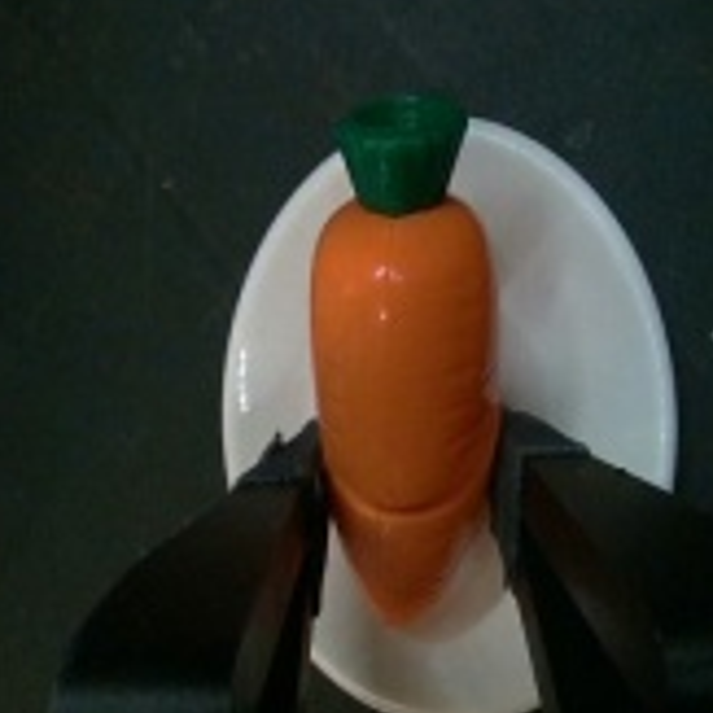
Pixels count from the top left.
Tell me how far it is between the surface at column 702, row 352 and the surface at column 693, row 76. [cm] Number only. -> 4.4
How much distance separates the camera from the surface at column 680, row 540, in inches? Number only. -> 3.4
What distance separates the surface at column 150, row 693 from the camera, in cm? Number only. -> 7.1
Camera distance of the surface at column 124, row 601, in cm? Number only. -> 8.2
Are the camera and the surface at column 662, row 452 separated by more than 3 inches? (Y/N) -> Y
